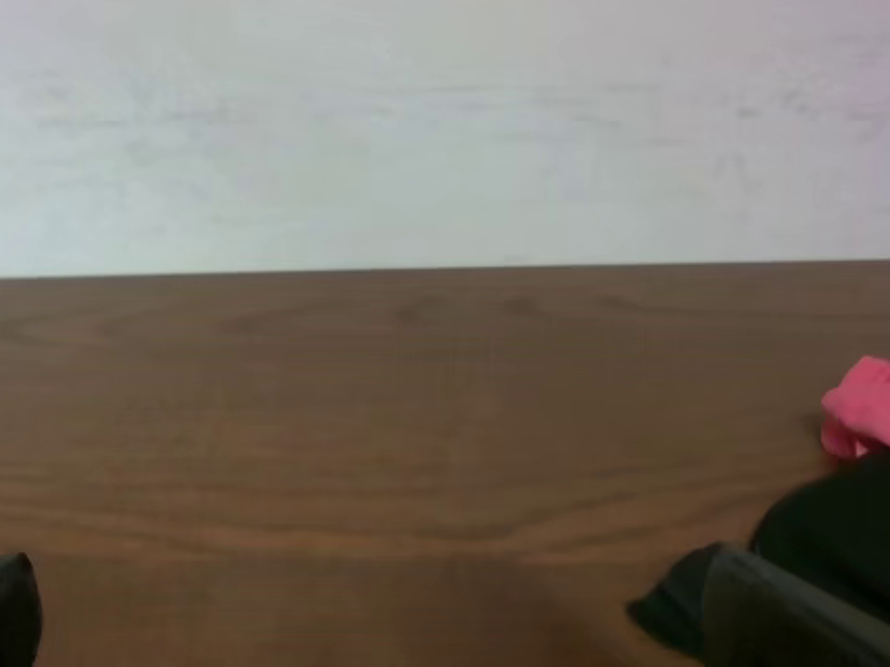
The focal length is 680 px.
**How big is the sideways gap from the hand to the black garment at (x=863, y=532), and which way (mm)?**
right: 218 mm

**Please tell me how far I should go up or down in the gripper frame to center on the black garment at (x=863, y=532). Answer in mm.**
down: 120 mm

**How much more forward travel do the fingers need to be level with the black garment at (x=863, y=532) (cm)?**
16.6 cm

